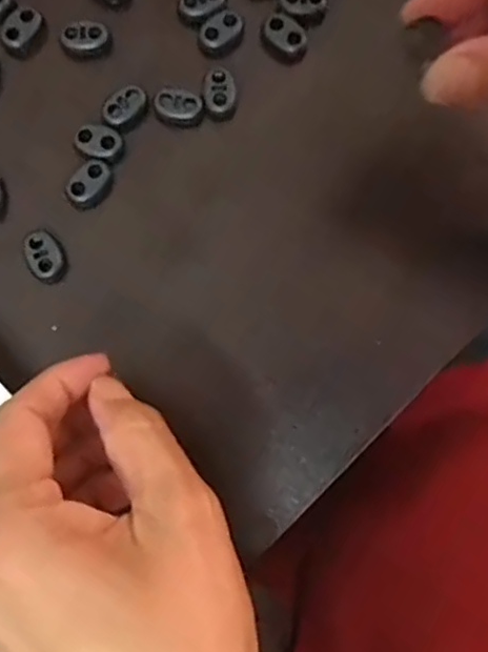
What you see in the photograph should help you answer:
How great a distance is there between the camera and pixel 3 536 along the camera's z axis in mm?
167

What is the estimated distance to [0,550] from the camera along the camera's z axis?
16.5 centimetres

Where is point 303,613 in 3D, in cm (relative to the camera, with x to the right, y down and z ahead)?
(2.7, 13.2, 31.2)

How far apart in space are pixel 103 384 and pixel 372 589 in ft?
0.469

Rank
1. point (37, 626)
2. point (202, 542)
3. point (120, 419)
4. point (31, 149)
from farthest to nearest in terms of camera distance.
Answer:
point (31, 149)
point (120, 419)
point (202, 542)
point (37, 626)

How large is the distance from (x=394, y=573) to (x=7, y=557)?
161 mm

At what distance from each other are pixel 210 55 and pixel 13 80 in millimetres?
88

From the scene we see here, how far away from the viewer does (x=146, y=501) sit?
7.52 inches

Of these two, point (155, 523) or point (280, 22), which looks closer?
point (155, 523)

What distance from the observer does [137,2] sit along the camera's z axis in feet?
0.976

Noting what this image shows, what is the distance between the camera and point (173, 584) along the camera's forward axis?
174 millimetres

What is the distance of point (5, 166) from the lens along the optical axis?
0.286 meters

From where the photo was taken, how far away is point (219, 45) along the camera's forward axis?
28.8 centimetres

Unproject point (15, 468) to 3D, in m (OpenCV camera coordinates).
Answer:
(-0.061, 0.038, 0.179)

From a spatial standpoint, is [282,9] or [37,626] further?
[282,9]

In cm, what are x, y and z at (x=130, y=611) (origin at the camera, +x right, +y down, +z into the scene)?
(-2.8, 7.0, 16.6)

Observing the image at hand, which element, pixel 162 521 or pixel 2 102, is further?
pixel 2 102

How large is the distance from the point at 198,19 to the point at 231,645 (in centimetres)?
24.7

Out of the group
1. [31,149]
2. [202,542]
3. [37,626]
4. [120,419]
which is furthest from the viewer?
[31,149]

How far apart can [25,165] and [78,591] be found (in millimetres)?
189

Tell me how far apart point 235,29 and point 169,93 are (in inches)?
1.65

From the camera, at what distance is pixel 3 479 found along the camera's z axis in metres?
0.175

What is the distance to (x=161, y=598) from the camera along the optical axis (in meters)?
0.171
